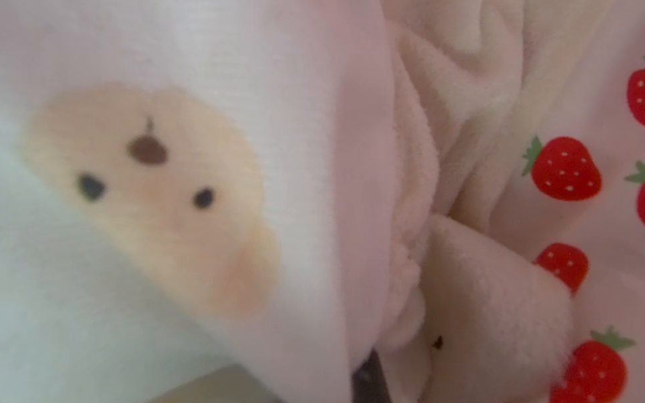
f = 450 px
Q1. Estimate depth: the surface at (72,371).
A: 2.8 cm
B: 4.8 cm
C: 14.1 cm
D: 8.3 cm
A1. D

Q2. is the surface at (14,181) closer than 13 cm to the camera
A: Yes
B: No
A2. A

Q3. Give me the depth of the surface at (75,80).
A: 6.2 cm
B: 3.4 cm
A3. A

